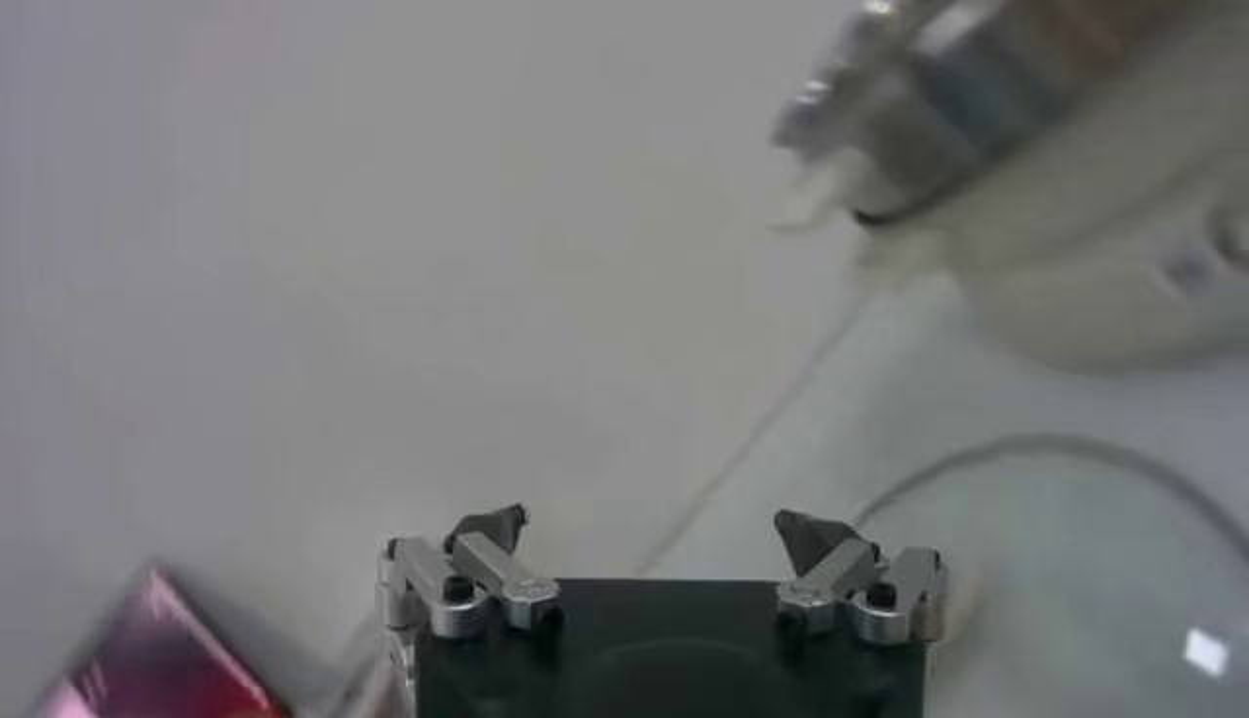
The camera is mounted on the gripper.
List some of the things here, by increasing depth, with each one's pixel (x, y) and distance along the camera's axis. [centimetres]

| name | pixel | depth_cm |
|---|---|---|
| white kitchen appliance | [1080, 168] | 26.8 |
| clear glass lid | [1089, 580] | 29.5 |

